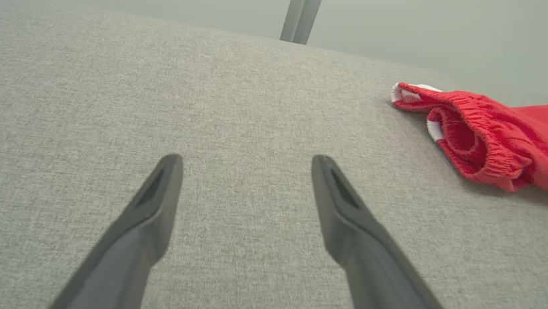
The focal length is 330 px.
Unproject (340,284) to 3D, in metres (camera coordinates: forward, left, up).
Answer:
(0.174, -0.034, -0.067)

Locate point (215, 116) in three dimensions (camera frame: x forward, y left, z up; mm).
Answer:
(242, 44, 28)

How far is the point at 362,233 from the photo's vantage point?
0.276 feet

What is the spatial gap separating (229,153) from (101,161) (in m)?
0.08

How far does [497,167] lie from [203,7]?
60.7cm

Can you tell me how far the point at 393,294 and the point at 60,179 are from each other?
6.75 inches

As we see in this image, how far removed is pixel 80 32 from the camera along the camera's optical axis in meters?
0.29

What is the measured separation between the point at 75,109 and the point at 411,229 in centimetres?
23.3

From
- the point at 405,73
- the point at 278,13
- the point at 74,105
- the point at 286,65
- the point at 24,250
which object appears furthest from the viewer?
the point at 278,13

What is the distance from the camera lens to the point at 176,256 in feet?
0.52

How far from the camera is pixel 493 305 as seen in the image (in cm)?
19.4

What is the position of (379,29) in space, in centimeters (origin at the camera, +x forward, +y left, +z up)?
(73.3, -22.8, 27.2)

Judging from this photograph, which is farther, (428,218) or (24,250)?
(428,218)

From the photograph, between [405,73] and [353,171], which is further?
[405,73]

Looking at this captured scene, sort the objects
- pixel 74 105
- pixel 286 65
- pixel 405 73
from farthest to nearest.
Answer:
1. pixel 405 73
2. pixel 286 65
3. pixel 74 105

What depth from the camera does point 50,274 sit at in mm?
134

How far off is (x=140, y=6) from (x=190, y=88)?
0.50 metres

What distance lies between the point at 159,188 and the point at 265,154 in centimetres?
13.8

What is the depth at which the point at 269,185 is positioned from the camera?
20.7 cm

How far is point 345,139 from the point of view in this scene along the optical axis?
0.869 feet

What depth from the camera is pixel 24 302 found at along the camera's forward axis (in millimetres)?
124

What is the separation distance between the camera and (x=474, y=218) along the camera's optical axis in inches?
9.43

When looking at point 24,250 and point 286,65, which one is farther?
point 286,65
